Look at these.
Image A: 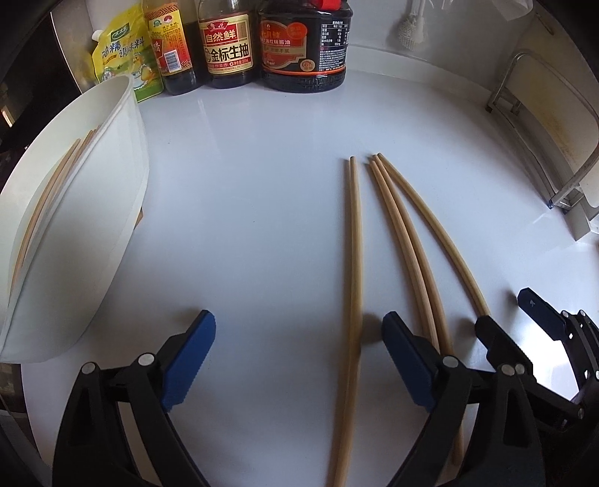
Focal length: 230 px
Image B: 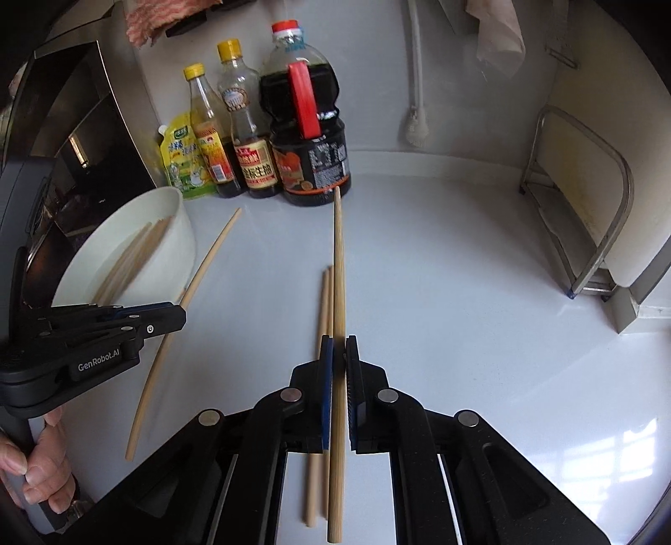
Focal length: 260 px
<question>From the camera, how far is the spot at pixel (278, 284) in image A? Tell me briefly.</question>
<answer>Estimated at 0.125m.</answer>
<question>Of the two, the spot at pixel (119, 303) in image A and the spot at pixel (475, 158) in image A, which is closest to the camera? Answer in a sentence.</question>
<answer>The spot at pixel (119, 303) in image A is closest.</answer>
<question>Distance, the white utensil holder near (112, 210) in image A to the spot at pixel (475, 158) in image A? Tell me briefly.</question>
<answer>~0.318m</answer>
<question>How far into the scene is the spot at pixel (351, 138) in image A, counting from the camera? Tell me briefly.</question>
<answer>About 0.176m from the camera.</answer>
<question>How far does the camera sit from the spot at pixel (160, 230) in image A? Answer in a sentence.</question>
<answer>The depth is 0.139m.</answer>
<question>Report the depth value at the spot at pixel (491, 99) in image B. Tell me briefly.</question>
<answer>About 0.242m.</answer>
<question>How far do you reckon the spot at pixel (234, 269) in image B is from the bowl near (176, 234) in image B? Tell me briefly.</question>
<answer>About 0.084m.</answer>
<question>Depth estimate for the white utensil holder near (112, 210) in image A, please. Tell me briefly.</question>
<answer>0.097m or so.</answer>
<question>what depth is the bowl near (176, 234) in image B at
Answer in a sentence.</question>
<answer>That's 0.245m.</answer>
